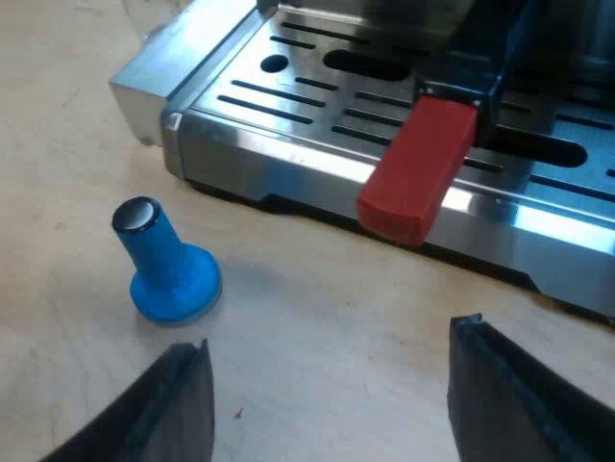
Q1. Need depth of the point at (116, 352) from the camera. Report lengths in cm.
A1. Roughly 32.6 cm from the viewpoint.

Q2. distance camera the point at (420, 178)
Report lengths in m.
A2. It's roughly 0.169 m from the lens.

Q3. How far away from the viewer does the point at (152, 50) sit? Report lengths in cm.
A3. The depth is 41.0 cm.

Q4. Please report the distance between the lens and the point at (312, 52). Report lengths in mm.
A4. It's 375 mm away.

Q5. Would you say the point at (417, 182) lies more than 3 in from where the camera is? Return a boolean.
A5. True

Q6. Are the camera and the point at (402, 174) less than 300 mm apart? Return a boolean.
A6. True

